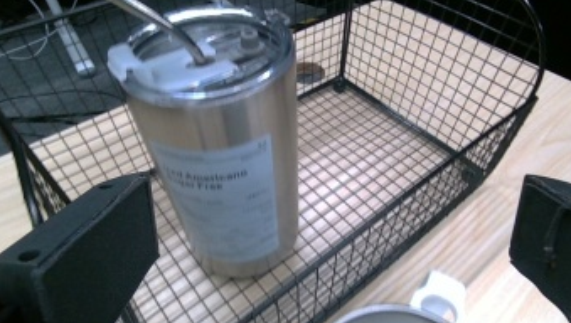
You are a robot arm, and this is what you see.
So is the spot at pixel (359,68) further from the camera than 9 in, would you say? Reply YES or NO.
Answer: YES
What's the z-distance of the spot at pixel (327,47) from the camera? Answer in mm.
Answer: 504 mm
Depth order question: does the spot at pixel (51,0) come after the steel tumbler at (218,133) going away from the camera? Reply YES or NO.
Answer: YES
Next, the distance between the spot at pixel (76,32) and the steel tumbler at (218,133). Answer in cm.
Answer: 202.0 cm
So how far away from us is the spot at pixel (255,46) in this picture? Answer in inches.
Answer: 7.4 in
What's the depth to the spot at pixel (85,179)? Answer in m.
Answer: 0.352 m
